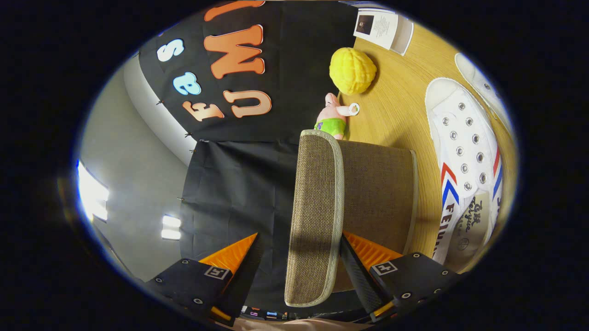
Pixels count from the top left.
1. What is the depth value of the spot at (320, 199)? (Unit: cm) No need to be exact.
That's 13 cm.
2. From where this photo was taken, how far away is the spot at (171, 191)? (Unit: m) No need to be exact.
It's roughly 1.78 m from the lens.
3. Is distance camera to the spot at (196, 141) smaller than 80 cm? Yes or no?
No
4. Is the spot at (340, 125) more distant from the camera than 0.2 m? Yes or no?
Yes
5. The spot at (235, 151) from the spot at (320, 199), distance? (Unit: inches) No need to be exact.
Looks like 49 in.
